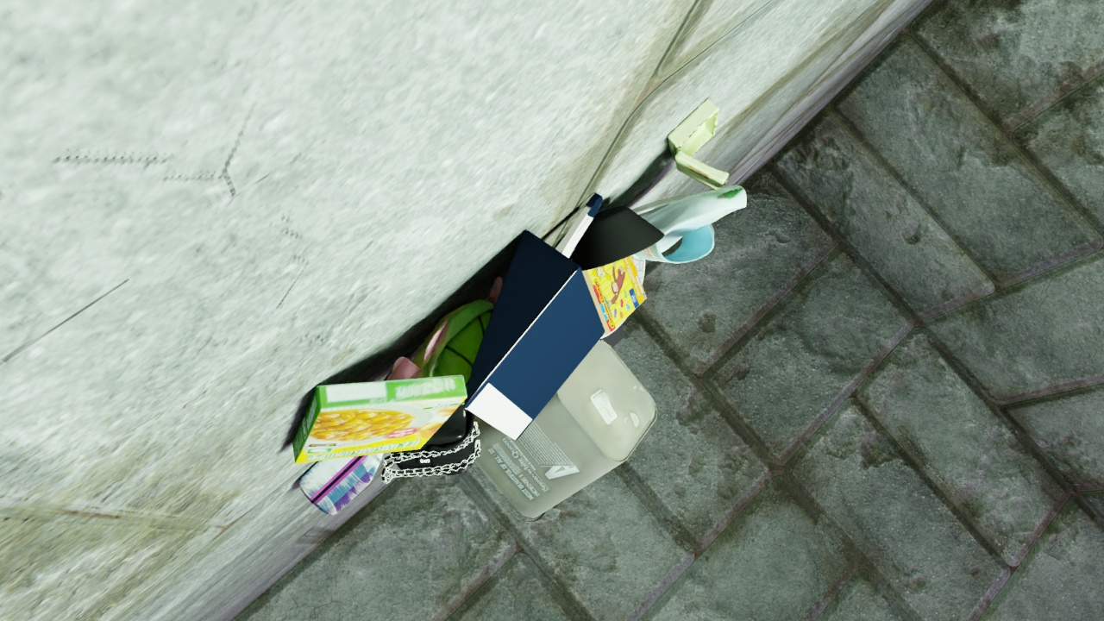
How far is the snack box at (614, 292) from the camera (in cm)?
104.6
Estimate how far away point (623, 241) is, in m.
0.957
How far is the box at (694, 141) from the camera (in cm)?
99.9
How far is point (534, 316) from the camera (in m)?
0.823
